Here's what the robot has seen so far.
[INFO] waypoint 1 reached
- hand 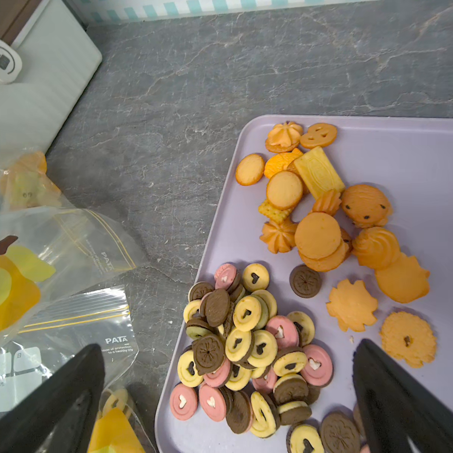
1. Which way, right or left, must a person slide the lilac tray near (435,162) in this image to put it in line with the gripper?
left
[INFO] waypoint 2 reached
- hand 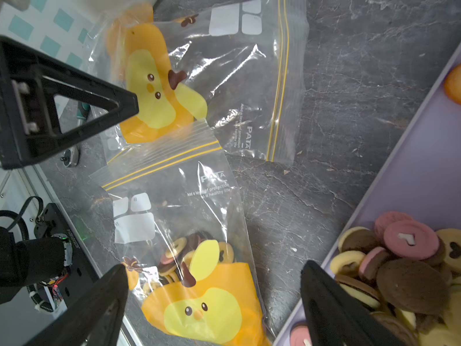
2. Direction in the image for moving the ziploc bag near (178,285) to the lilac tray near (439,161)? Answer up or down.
up
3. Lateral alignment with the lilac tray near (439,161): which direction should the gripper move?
right
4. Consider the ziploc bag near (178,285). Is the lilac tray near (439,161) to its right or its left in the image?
right
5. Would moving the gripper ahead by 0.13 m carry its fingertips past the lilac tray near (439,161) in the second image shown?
yes
